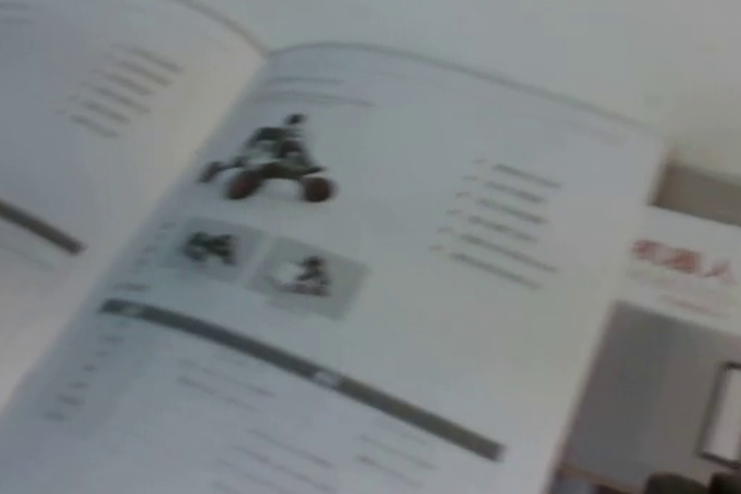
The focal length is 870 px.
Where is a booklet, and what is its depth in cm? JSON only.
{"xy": [289, 291], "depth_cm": 35.1}
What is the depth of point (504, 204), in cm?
37.6
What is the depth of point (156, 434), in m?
0.318
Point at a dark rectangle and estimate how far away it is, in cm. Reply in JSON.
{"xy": [352, 388], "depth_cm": 32.5}
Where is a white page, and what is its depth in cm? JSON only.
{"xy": [243, 451], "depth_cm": 31.1}
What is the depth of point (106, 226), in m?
0.409
